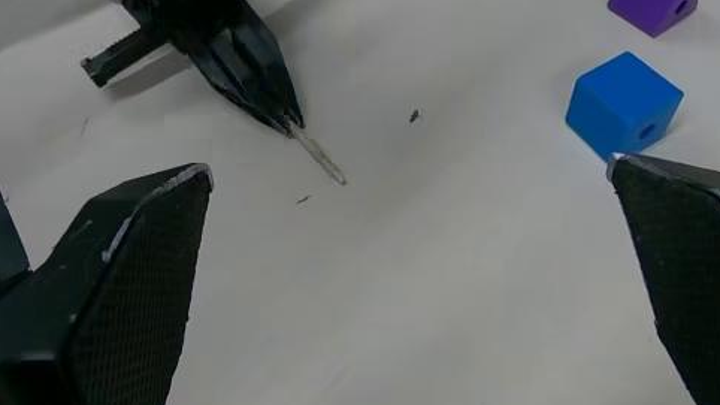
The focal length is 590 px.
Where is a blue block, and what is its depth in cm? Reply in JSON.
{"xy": [625, 105], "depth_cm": 22.2}
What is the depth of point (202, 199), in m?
0.10
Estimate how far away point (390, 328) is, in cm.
20.5
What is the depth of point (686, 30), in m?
0.28
